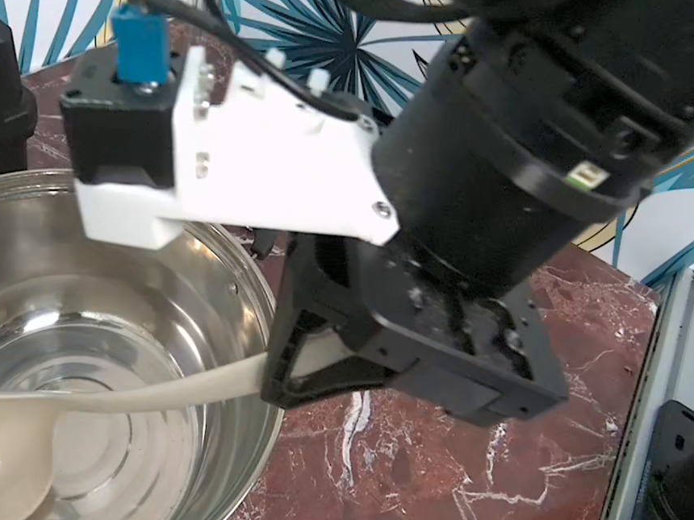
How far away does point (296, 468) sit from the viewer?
0.40m

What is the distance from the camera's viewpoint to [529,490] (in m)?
0.47

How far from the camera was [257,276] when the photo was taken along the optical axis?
1.140ft

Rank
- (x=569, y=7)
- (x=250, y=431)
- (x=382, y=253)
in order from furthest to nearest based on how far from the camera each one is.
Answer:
(x=250, y=431)
(x=382, y=253)
(x=569, y=7)

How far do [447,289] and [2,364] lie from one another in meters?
0.35

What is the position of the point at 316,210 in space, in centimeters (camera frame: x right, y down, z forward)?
(-0.9, -1.2, 14.6)

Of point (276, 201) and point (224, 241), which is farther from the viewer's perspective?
point (224, 241)

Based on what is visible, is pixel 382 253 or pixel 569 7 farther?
pixel 382 253

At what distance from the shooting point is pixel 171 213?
5.75 inches

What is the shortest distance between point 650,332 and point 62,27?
75.2 centimetres

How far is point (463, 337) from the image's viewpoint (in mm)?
154

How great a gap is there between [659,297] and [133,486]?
588 mm

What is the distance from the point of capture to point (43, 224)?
34.9 centimetres

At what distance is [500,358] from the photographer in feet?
0.52

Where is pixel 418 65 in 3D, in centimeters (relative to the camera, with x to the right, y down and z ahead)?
(8.3, -23.9, 75.9)

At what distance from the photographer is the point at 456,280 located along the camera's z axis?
0.531 ft

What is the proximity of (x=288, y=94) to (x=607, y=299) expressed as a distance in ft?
1.92

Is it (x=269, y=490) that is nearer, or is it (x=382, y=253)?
(x=382, y=253)

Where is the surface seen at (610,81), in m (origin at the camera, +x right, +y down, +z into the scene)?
(0.051, -0.035, 0.129)

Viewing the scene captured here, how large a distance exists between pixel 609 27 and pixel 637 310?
1.947 ft

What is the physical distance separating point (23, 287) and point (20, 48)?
40.1cm

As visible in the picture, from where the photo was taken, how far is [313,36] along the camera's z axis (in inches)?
31.73

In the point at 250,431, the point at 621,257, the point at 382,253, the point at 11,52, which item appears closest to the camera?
the point at 382,253
